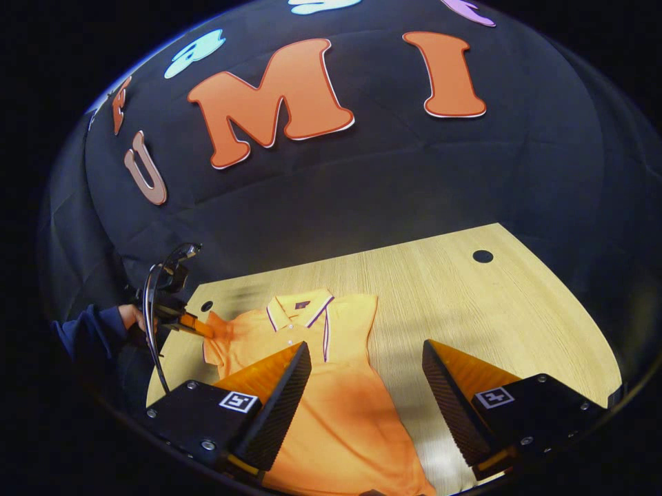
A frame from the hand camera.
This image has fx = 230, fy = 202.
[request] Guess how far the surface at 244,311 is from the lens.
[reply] The distance from the camera to the surface at 244,311 is 21.6 in.
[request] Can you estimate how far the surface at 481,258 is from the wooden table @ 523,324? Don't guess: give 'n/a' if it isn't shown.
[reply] Between the wooden table @ 523,324 and the surface at 481,258, the distance is 8.9 in.
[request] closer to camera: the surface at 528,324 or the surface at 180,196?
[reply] Of the two, the surface at 528,324 and the surface at 180,196, the one nearest the camera is the surface at 528,324.
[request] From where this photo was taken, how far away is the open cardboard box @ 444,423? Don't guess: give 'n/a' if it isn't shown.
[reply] n/a
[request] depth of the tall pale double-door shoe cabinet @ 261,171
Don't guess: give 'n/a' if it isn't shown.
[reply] n/a
